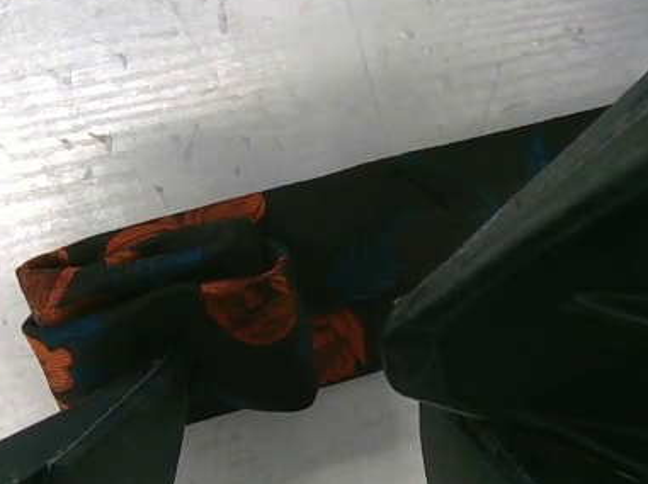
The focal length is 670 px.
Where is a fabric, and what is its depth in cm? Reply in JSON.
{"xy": [276, 286], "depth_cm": 13.4}
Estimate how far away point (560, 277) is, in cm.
7.8
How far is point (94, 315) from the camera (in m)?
0.13
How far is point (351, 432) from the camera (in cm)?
17.5
